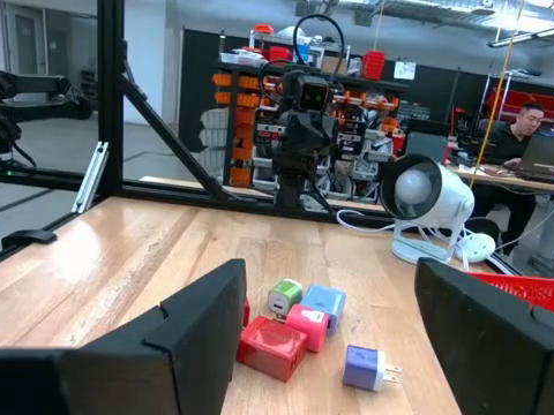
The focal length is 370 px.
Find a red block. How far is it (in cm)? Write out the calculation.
Position in the image: (272, 344)
Edges: (261, 370), (280, 324)
Apparent size = √((280 - 261)² + (370 - 324)²) = 50 px
Actual size ≈ 4.4 cm
Depth = focal length × actual size / apparent size = 370 × 4.4 / 50 = 32.6 cm
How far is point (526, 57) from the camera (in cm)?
461.0
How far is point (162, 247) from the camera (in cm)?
55.0
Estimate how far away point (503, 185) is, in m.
2.221
